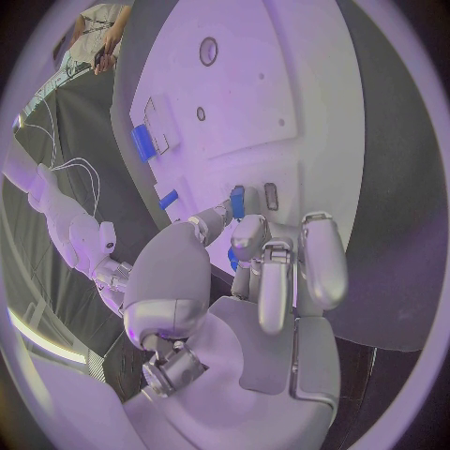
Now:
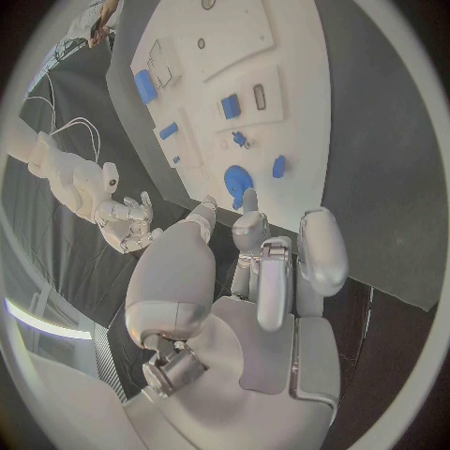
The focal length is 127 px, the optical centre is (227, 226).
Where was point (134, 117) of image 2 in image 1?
[136, 164]
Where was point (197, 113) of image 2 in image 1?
[199, 189]
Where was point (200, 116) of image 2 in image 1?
[202, 193]
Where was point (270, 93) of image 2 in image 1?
[285, 195]
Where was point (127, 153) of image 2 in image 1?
[131, 189]
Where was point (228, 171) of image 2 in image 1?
[232, 250]
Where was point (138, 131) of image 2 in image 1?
[140, 178]
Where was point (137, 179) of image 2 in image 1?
[140, 215]
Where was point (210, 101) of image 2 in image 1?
[213, 183]
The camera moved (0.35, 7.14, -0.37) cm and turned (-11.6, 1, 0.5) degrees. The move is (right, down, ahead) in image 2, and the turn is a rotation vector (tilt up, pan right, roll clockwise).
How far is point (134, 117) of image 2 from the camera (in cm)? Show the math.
In image 1: (136, 164)
Lens distortion: too large to triangulate
Estimated depth ≈ 32.3 cm
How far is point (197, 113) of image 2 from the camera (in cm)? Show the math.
In image 1: (199, 189)
Lens distortion: too large to triangulate
Estimated depth ≈ 18.5 cm
